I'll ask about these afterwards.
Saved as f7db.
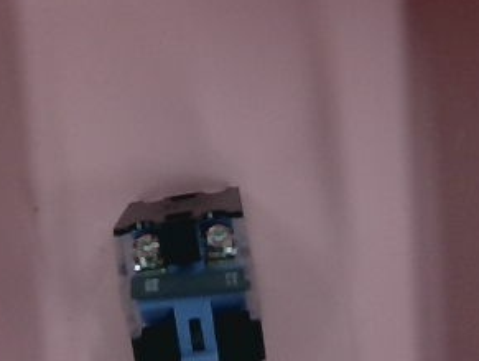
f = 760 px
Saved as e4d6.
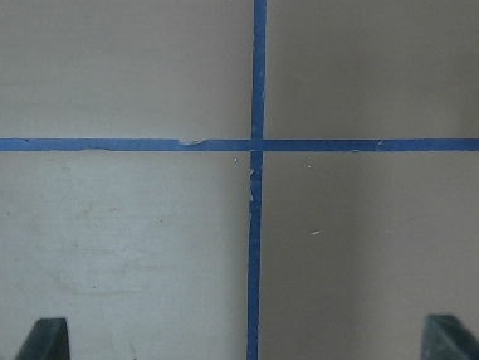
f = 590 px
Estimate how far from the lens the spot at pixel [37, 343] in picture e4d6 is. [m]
approx. 0.126 meters
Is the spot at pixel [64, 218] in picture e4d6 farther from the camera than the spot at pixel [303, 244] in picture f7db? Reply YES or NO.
YES
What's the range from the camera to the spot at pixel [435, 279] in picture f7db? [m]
approx. 0.204 meters
